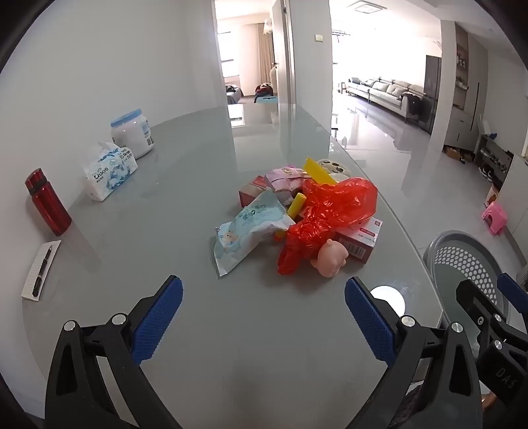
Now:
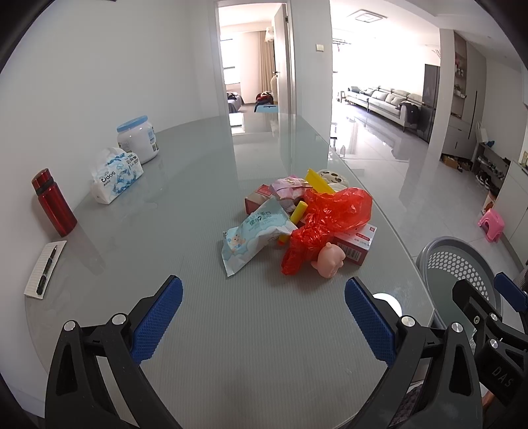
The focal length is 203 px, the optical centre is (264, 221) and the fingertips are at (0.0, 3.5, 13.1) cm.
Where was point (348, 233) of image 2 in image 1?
[351, 227]
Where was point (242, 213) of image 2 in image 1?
[237, 206]
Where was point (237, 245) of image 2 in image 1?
[229, 242]
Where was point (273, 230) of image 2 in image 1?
[267, 225]
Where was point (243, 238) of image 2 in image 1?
[236, 234]
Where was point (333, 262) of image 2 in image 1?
[334, 260]
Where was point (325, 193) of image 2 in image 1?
[326, 184]
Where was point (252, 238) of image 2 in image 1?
[245, 235]
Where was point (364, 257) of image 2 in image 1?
[369, 254]
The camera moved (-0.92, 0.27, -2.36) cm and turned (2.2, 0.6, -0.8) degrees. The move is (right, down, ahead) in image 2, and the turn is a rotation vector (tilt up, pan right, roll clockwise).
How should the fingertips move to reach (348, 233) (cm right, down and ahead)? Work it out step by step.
Same point in image 1: (351, 227)
Lens distortion: small
With the camera's turn undone = (351, 227) rotated by (-2.2, -0.6, 0.8) degrees = (349, 236)
Disparity in y = 236 - 233 = 3 px, too small to triangulate
Depth ≈ 26.2 cm
Right of the camera ≈ 11.6 cm
Down from the camera ≈ 1.6 cm
From the fingertips = (right, down, depth) - fingertips = (11.6, 1.6, 26.2) - (0.0, 3.5, 13.1) = (11.6, -1.9, 13.1) cm
Would the fingertips close on that exact spot? no
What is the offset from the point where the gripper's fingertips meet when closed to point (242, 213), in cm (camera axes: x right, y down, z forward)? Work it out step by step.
Same point in image 1: (237, 206)
Lens distortion: small
With the camera's turn undone = (237, 206) rotated by (-2.2, -0.6, 0.8) degrees = (235, 213)
Disparity in x = 235 - 242 = -7 px, too small to triangulate
Depth ≈ 38.1 cm
Right of the camera = (x - centre x) · depth / focal length = (242 - 264) · 38.1 / 203 = -4.1 cm
Down from the camera = (y - centre y) · depth / focal length = (213 - 221) · 38.1 / 203 = -1.5 cm
From the fingertips = (right, down, depth) - fingertips = (-4.1, -1.5, 38.1) - (0.0, 3.5, 13.1) = (-4.1, -5.0, 25.0) cm
Would the fingertips close on that exact spot? no
